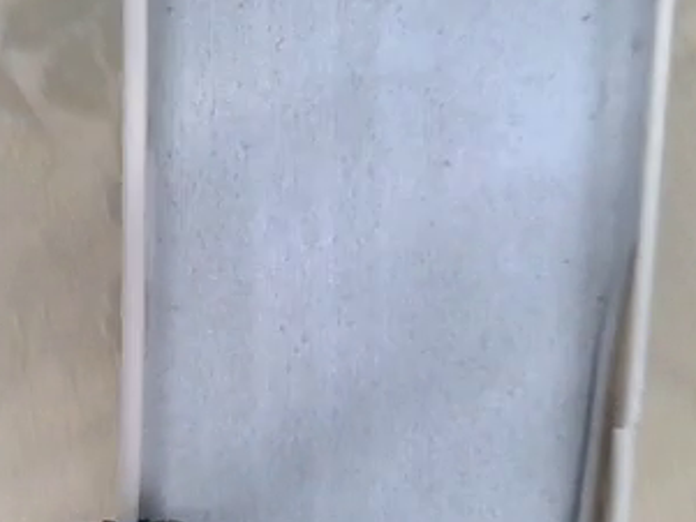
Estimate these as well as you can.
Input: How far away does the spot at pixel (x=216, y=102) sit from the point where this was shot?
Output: 14.6 cm, roughly.
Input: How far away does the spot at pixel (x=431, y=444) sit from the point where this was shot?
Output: 15.5 cm, roughly.
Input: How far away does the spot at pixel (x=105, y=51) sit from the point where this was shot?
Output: 21.5 cm, roughly.
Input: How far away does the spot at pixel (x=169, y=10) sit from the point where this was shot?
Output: 14.4 cm, roughly.
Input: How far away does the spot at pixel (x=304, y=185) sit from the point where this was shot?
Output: 14.9 cm, roughly.
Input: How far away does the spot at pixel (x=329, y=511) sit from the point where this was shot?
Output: 15.2 cm, roughly.
